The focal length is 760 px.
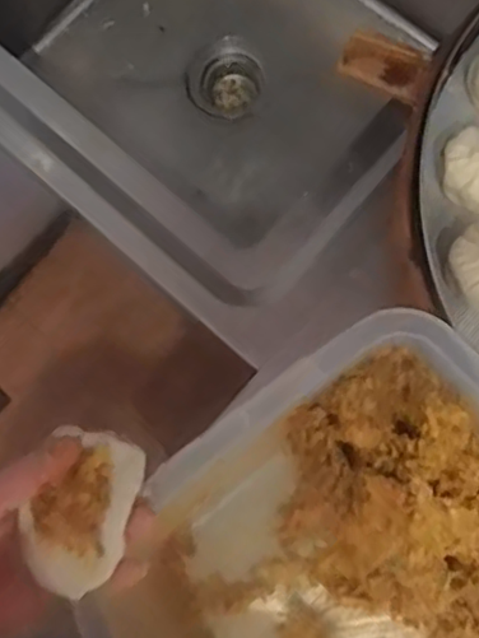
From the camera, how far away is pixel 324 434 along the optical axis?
50.0cm

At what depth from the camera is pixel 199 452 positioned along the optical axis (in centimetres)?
47.3

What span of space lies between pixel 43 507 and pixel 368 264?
0.33 meters

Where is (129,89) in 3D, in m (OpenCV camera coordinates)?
(-0.149, -0.311, 1.002)

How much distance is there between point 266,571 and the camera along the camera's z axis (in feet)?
1.90

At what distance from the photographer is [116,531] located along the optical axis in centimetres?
41.2

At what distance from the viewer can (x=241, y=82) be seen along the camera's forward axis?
0.99 meters

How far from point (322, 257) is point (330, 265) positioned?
1.1 centimetres

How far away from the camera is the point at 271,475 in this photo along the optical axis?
59.6 centimetres

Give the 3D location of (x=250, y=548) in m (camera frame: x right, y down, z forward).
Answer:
(0.009, 0.169, 0.584)

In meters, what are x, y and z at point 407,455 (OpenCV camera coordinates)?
(0.105, 0.084, 0.481)

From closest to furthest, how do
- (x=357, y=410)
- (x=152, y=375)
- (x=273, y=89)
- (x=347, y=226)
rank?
(x=357, y=410), (x=347, y=226), (x=273, y=89), (x=152, y=375)

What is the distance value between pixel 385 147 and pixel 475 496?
0.30m

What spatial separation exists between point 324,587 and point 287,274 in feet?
0.82

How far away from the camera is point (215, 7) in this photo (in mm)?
1018

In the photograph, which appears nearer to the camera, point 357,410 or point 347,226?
point 357,410

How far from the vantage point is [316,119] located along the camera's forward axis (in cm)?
91.1

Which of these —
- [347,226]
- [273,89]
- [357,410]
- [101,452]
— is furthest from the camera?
[273,89]

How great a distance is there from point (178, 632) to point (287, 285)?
28.0 cm

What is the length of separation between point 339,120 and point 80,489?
0.61m

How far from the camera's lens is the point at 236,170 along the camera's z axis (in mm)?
942

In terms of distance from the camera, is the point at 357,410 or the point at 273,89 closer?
the point at 357,410

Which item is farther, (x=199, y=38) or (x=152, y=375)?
(x=152, y=375)
